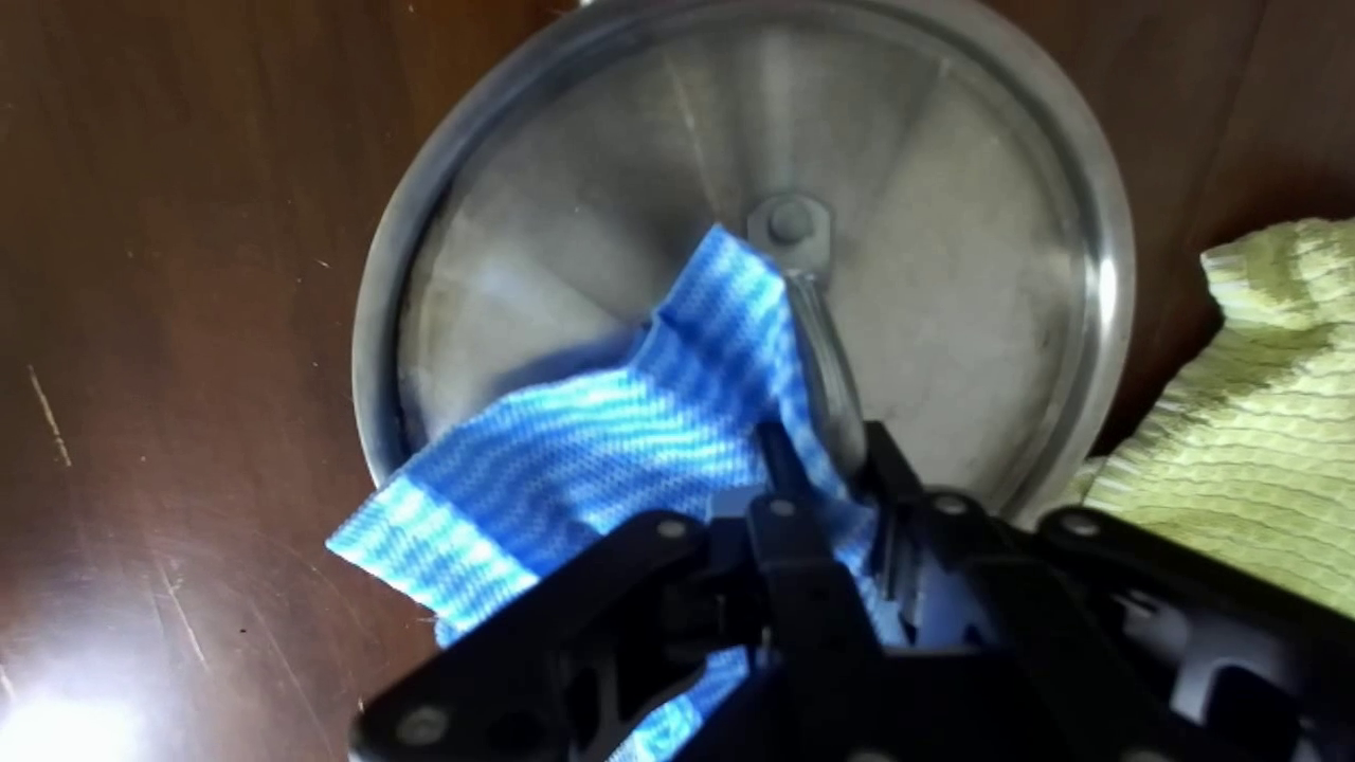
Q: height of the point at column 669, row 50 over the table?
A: It's 5.0 cm up.
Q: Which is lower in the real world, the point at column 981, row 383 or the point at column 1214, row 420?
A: It's the point at column 1214, row 420.
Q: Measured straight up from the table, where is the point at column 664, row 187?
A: It's 4.8 cm up.
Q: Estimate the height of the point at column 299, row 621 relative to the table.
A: Its height is 0.0 cm.
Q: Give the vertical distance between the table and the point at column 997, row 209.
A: Its height is 6.0 cm.
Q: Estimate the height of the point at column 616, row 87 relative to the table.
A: Its height is 4.9 cm.
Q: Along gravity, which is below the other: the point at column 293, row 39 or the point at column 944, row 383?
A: The point at column 293, row 39 is lower.
